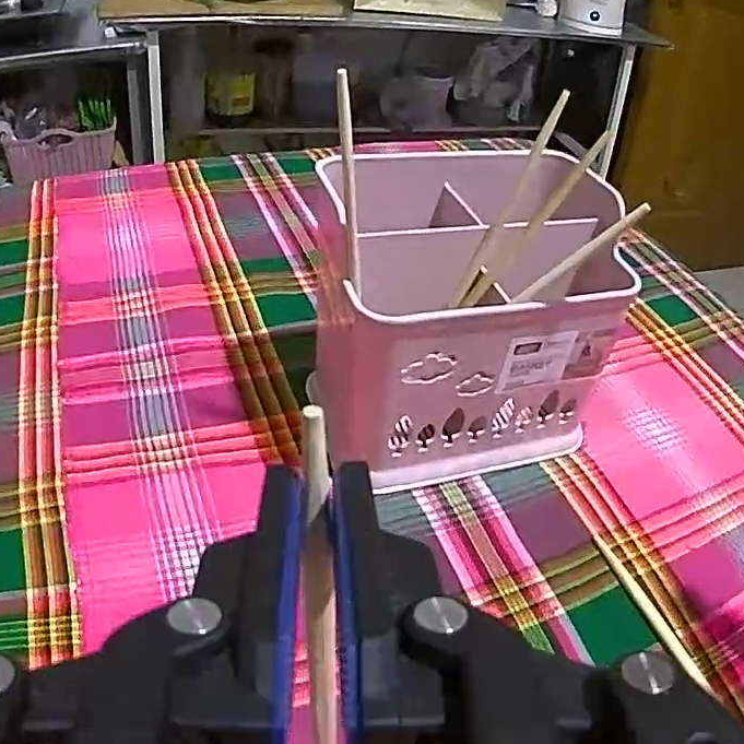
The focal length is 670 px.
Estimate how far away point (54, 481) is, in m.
0.324
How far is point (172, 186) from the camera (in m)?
0.596
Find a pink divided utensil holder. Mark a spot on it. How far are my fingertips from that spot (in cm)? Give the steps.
Where the fingertips would meet: pixel (310, 484), depth ≈ 13.1 cm
Pink divided utensil holder: pixel (427, 389), depth ≈ 30.1 cm
Forward = object depth - fingertip depth = 30.1 - 13.1 = 17.0 cm
Right of the fingertips ≈ 5.3 cm
Down from the fingertips ≈ 0.2 cm
Distance = √(forward² + right² + down²) = √(17.0² + 5.3² + 0.2²) = 17.8 cm
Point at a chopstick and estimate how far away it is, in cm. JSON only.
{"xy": [530, 172], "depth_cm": 34.8}
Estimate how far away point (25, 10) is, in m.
1.015
